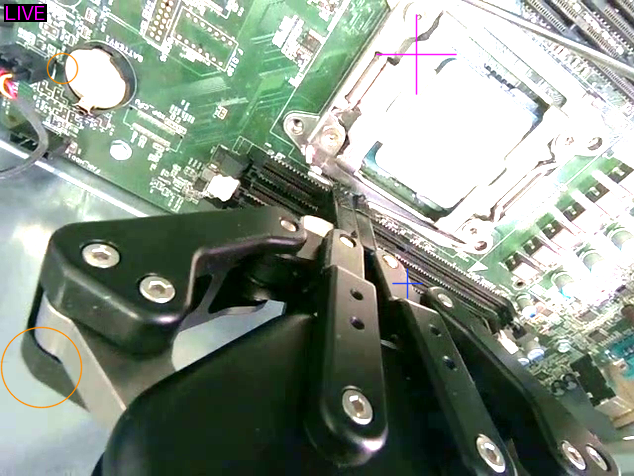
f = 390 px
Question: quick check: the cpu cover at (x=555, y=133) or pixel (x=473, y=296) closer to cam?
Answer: The cpu cover at (x=555, y=133)

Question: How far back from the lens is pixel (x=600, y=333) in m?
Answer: 0.196 meters

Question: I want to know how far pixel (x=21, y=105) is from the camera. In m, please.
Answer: 0.126 meters

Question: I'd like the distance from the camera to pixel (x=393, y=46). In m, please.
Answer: 0.122 meters

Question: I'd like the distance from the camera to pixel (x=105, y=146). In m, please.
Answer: 0.152 meters

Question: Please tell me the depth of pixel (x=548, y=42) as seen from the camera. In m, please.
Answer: 0.123 meters

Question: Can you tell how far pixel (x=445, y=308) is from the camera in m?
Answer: 0.113 meters

